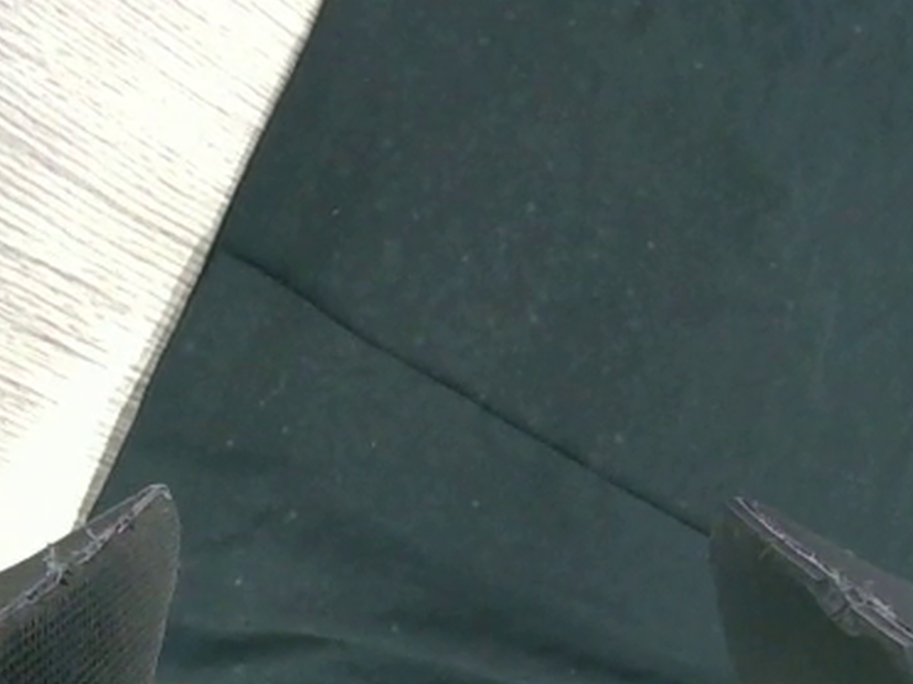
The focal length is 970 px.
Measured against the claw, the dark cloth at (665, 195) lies right.
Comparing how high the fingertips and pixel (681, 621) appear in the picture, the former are higher.
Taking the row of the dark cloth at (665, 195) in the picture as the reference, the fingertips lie below it.
